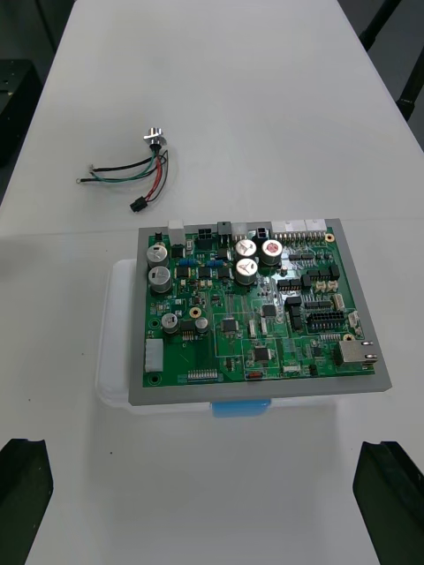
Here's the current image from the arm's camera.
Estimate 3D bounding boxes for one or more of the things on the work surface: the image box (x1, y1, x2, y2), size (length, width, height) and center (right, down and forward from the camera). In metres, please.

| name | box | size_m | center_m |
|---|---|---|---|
| wire harness with connector | [76, 128, 169, 213] | [0.156, 0.138, 0.029] | [-0.119, -0.192, 0.568] |

